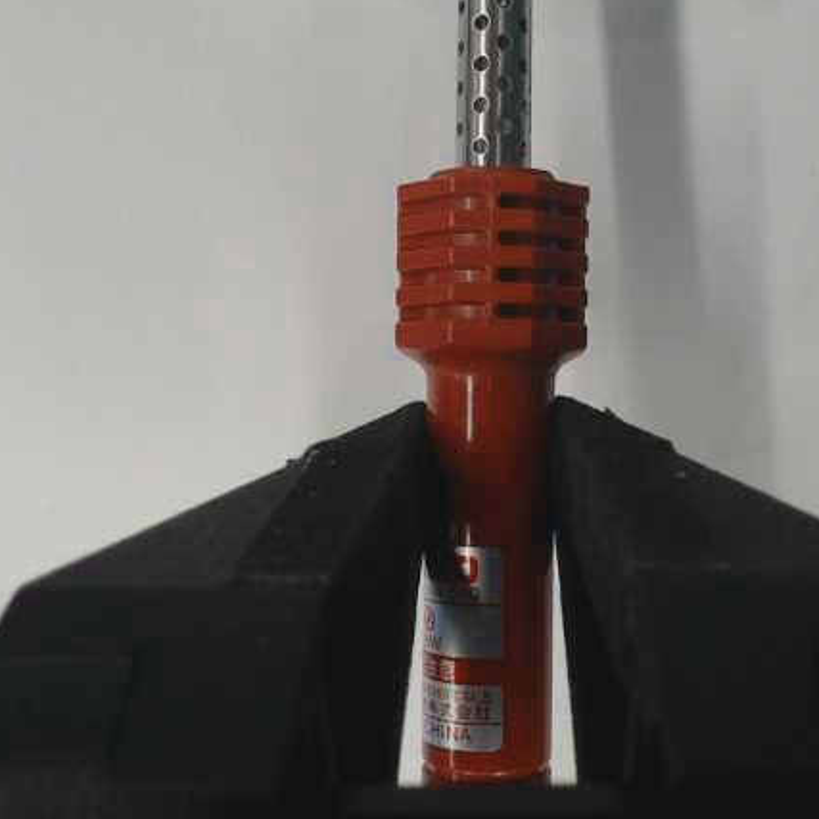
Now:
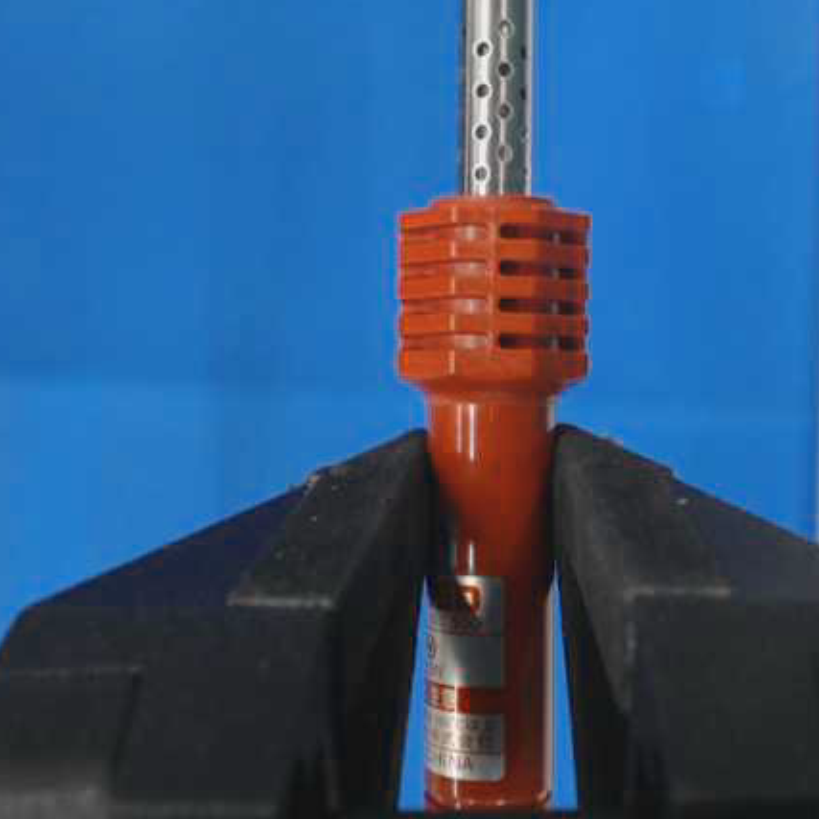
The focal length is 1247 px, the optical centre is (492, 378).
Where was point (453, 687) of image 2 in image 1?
moved
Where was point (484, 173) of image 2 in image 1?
moved
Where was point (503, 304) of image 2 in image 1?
moved
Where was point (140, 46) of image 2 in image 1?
out of view
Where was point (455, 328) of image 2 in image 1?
moved
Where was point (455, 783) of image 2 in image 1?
moved
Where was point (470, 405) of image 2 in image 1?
moved
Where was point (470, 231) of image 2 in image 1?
moved
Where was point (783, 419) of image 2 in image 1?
out of view
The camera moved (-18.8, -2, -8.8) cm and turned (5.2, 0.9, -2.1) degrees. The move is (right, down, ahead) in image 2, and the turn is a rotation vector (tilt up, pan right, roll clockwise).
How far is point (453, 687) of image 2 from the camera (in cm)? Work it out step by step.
In image 1: it moved, so can't triangulate
Depth ≈ 14.7 cm
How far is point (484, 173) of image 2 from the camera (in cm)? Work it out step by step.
In image 1: it moved, so can't triangulate
Depth ≈ 15.5 cm
